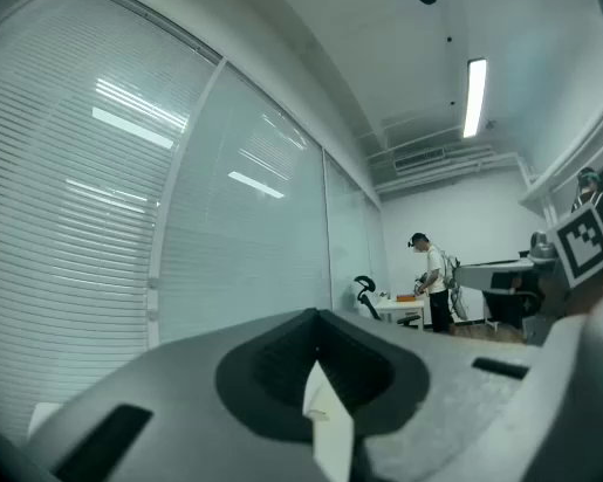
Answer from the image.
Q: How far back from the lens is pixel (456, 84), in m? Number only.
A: 1.318
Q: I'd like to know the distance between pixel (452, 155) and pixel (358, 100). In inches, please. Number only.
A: 80.2
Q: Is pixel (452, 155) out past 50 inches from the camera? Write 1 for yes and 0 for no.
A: 1
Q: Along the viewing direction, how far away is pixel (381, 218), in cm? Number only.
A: 315.4
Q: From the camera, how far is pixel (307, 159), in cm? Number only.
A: 129.3
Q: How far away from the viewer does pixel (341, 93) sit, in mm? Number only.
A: 1915
